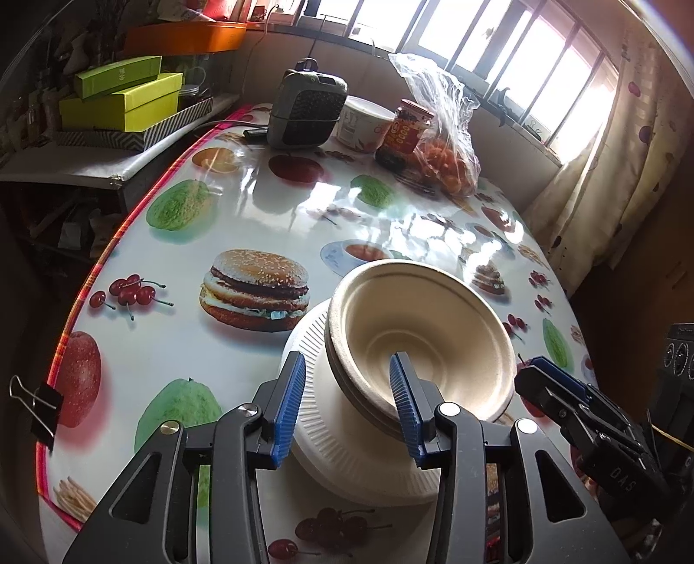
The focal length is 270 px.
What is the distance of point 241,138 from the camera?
0.363 metres

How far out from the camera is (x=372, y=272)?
0.169m

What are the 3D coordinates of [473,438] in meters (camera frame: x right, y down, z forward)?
(0.037, 0.042, 0.062)

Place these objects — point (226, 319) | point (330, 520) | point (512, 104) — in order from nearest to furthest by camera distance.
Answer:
point (330, 520)
point (226, 319)
point (512, 104)

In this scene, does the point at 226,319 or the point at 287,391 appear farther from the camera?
the point at 226,319

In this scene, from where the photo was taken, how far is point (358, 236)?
0.305 metres

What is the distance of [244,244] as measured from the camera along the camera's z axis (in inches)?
9.57

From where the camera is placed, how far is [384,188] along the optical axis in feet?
1.309

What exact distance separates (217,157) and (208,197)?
9.9 cm

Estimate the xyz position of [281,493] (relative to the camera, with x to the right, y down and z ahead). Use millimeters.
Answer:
(-42, 132, 134)

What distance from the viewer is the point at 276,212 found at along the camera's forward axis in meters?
0.284

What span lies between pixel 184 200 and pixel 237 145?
16.0 centimetres

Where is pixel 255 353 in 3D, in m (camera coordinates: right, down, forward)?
(-0.067, 0.047, 0.188)

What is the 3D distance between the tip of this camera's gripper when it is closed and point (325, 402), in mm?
50

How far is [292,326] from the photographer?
0.695ft

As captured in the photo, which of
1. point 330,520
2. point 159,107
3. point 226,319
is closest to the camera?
point 330,520

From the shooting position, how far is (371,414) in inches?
4.57

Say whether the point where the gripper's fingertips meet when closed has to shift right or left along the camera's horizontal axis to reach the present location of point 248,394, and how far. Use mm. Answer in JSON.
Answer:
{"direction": "left", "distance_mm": 68}

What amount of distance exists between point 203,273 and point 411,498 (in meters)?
0.233

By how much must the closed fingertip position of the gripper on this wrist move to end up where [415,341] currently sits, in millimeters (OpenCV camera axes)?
(52, 2, 58)

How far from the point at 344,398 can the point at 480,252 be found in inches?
13.29

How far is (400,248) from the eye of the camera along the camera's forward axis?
31.8 centimetres

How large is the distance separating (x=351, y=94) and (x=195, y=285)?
0.646 meters

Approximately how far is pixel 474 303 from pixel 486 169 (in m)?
0.722

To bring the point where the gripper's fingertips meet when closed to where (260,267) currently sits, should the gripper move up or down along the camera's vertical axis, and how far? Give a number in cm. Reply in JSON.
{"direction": "up", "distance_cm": 5.6}

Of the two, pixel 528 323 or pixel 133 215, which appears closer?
pixel 133 215

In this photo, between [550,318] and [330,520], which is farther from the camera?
[550,318]
